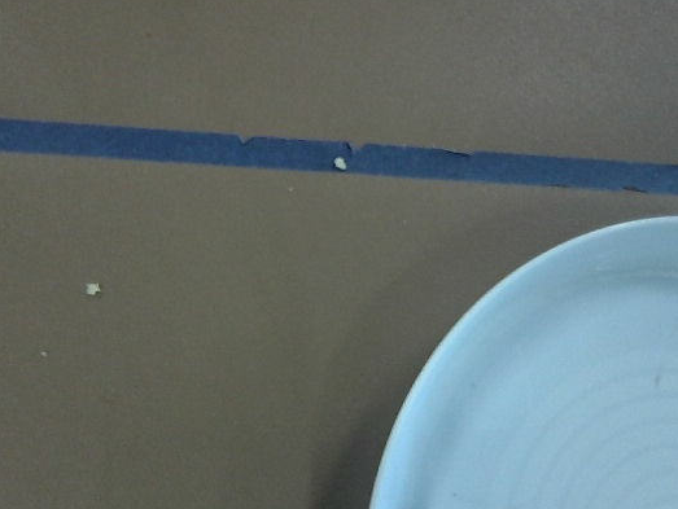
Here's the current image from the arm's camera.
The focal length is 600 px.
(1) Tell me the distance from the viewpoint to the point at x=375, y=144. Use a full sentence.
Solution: The range from the camera to the point at x=375, y=144 is 180 mm.
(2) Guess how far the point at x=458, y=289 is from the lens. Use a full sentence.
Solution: The camera sees the point at x=458, y=289 at a depth of 175 mm.
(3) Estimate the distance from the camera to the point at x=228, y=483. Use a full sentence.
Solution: The camera is separated from the point at x=228, y=483 by 158 mm.
